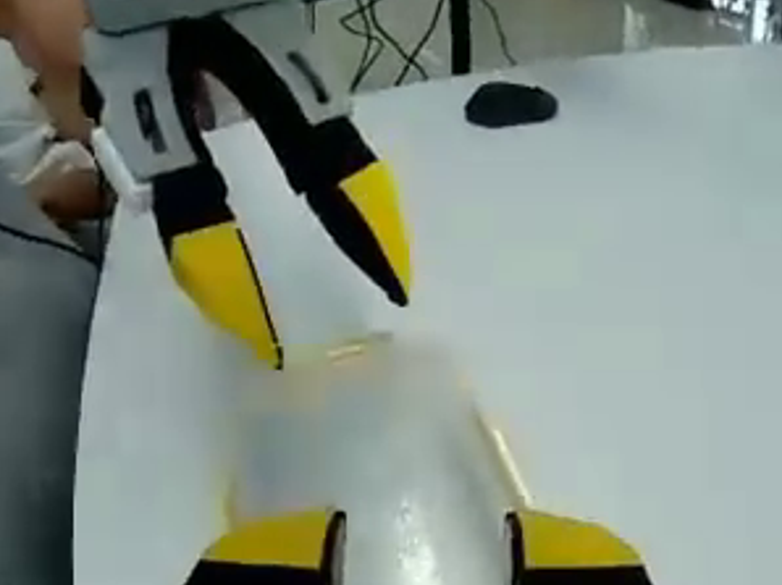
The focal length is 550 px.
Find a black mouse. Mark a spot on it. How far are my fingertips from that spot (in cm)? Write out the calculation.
Where the fingertips would meet: pixel (458, 467), depth ≈ 12.8 cm
Black mouse: pixel (499, 103), depth ≈ 57.0 cm
Forward = object depth - fingertip depth = 57.0 - 12.8 = 44.2 cm
Right of the fingertips ≈ 8.1 cm
Down from the fingertips ≈ -20.3 cm
Distance = √(forward² + right² + down²) = √(44.2² + 8.1² + (-20.3)²) = 49.3 cm
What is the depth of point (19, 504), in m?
0.239
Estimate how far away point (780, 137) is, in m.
0.531
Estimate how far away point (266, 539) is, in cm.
8.9
